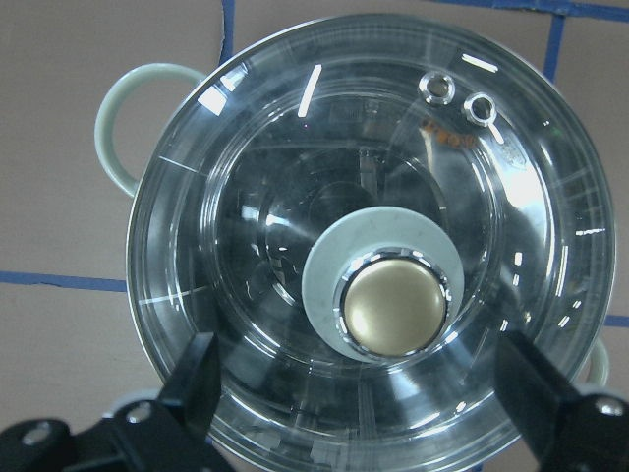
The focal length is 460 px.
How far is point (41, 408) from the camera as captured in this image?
1.263 ft

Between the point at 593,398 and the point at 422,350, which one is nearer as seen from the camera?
the point at 593,398

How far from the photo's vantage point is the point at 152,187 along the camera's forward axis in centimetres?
21.9

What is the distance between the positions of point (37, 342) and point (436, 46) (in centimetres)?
37.1

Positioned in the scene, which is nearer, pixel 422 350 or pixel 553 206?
pixel 422 350

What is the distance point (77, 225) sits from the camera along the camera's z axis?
35.6cm

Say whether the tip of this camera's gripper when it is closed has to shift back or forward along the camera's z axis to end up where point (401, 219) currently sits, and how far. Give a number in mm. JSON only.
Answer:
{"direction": "forward", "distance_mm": 25}

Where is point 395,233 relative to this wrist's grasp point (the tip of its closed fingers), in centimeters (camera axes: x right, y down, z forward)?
(1.7, -3.9, 1.9)

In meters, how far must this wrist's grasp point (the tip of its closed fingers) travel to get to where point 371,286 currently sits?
0.022

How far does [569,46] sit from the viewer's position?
33.5cm

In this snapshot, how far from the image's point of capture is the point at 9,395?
382mm

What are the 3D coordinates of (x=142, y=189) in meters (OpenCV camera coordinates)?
(-0.085, -0.021, 0.216)

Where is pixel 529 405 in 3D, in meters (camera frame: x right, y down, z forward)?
(0.054, 0.044, 0.119)

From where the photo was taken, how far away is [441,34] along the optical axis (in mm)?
210

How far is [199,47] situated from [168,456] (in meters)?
0.312

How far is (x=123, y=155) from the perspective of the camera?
1.137ft

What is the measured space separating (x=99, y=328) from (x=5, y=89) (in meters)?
0.193

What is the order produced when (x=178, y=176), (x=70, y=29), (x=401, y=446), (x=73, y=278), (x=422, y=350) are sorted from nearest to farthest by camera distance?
1. (x=422, y=350)
2. (x=178, y=176)
3. (x=401, y=446)
4. (x=70, y=29)
5. (x=73, y=278)

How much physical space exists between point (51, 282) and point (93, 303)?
0.036 metres

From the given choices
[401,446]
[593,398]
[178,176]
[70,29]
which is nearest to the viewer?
[593,398]

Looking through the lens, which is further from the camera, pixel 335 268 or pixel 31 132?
pixel 31 132

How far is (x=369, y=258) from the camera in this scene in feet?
0.557

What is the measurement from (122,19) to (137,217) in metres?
0.189

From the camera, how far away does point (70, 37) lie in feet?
1.080

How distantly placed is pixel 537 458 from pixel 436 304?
6.4cm

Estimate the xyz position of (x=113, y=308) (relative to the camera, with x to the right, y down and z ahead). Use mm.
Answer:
(-168, 59, 370)

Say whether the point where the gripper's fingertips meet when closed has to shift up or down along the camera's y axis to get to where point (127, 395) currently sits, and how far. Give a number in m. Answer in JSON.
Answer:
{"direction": "down", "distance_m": 0.097}
